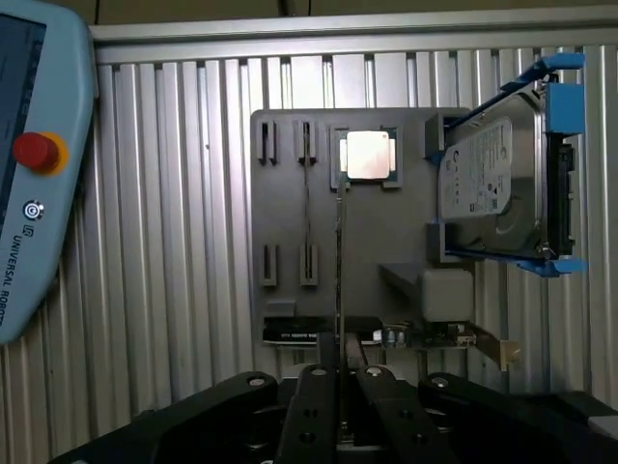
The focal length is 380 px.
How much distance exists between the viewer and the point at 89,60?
12.69 inches

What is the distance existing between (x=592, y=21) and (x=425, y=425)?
1.445ft

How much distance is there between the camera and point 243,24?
354 mm

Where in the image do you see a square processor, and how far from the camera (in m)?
[367, 156], 0.336 m

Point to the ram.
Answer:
[338,280]

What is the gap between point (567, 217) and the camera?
0.20 m

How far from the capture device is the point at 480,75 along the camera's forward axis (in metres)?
0.36

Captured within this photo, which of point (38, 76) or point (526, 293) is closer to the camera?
point (38, 76)

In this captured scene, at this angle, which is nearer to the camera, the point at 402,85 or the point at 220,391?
the point at 220,391

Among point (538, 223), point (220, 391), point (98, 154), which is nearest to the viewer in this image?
point (220, 391)

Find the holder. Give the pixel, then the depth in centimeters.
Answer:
[386,251], 35.2 centimeters

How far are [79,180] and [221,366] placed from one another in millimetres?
221

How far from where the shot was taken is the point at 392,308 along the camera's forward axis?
0.35m

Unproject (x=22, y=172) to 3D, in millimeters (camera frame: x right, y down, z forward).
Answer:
(-241, -54, 317)

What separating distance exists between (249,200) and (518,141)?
0.744ft

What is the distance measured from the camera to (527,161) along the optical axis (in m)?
0.21

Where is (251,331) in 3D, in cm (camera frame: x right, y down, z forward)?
(-5.4, 9.0, 36.2)

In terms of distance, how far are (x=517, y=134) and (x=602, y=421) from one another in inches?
9.83

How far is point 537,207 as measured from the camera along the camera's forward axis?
20.8 centimetres

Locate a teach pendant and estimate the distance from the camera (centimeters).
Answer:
[39, 164], 30.2 centimeters

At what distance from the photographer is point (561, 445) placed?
0.244ft
